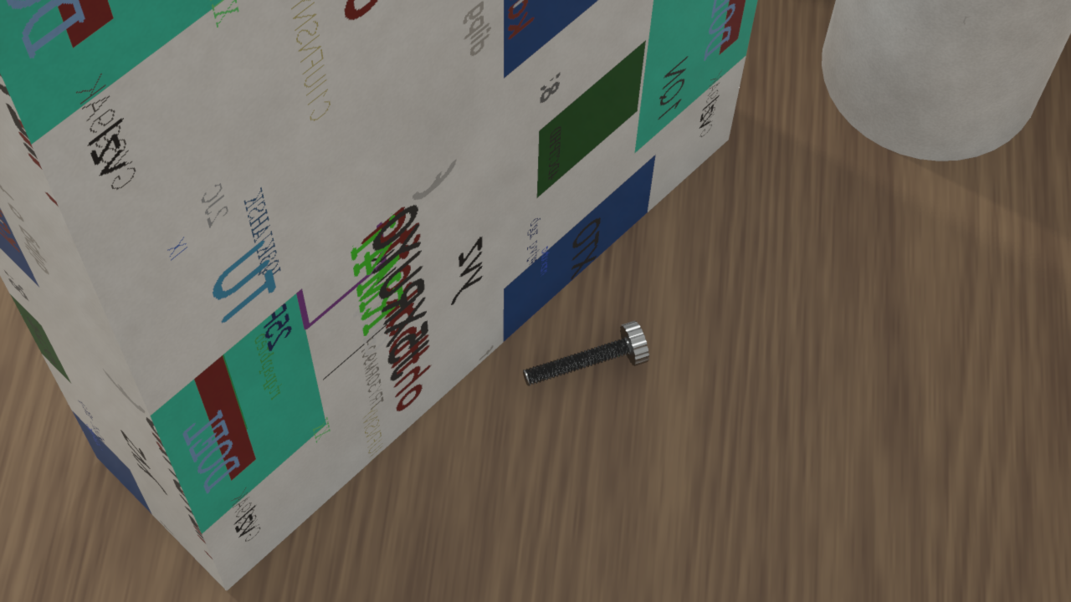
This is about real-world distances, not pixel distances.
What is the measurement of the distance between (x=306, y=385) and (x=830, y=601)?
0.153 meters

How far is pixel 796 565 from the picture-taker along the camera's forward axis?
467 millimetres

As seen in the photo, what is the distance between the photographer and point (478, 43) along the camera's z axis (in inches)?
14.21

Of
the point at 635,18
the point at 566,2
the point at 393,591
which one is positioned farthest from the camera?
the point at 393,591

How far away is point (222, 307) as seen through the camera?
35.3cm

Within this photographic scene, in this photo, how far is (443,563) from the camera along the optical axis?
46.6cm

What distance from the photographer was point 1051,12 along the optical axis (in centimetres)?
46.7

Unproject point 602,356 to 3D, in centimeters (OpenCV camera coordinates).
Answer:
(1.9, 1.5, 48.7)

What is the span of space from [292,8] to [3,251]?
0.321 feet

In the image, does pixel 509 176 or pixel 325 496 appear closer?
pixel 509 176

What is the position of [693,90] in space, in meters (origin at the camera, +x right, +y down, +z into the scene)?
(0.043, -0.057, 0.477)

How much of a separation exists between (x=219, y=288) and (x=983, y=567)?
230mm

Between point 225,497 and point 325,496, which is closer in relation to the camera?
point 225,497

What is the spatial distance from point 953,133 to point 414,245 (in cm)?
18.8

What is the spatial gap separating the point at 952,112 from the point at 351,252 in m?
0.205

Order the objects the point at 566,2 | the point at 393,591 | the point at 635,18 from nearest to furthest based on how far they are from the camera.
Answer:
1. the point at 566,2
2. the point at 635,18
3. the point at 393,591

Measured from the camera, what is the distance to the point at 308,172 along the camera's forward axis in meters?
0.343

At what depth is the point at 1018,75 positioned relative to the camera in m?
0.492

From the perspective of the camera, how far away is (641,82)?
1.456 ft

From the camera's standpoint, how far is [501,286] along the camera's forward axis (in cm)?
46.5

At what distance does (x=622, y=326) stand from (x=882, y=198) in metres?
0.092

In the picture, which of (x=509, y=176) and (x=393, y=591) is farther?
(x=393, y=591)

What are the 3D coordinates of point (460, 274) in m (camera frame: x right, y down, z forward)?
(-0.019, -0.007, 0.438)
